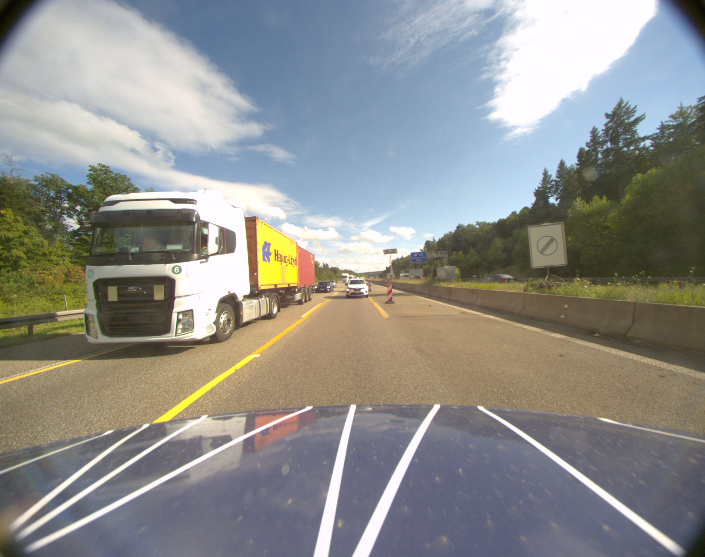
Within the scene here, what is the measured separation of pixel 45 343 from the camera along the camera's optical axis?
24.2 ft

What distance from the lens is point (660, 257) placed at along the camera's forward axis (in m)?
21.9

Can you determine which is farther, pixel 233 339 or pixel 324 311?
pixel 324 311

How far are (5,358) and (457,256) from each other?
238 feet

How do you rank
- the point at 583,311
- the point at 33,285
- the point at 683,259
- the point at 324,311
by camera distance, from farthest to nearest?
the point at 683,259 → the point at 33,285 → the point at 324,311 → the point at 583,311

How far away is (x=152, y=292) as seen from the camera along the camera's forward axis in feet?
16.7

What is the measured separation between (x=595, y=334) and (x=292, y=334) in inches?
319

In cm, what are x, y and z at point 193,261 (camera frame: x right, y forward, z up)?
(-346, 534, 43)

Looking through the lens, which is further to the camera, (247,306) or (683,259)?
(683,259)

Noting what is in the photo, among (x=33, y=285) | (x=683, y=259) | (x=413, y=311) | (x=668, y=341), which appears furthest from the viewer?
(x=683, y=259)

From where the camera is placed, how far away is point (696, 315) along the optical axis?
14.8 ft

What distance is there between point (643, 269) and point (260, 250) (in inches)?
1396

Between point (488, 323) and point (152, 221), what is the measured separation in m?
9.75

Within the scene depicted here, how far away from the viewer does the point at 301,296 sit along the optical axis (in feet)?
50.8

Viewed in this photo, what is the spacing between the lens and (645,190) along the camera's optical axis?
2228 cm

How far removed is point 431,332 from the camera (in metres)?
7.42

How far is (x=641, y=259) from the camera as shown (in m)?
23.7

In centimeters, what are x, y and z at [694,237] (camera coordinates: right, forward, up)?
(2661, 1936, 342)

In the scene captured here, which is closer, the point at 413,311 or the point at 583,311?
the point at 583,311

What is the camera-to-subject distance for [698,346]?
4426 mm

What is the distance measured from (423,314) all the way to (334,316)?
3.89 metres

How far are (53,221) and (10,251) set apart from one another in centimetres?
4242

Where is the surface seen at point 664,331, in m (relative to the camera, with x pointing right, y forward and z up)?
(6.23, 4.97, -1.00)
